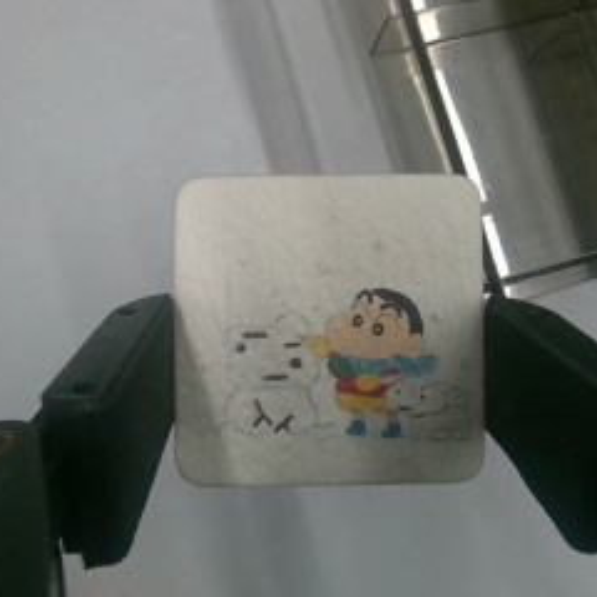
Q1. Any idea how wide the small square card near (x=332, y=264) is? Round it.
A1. 5 centimeters

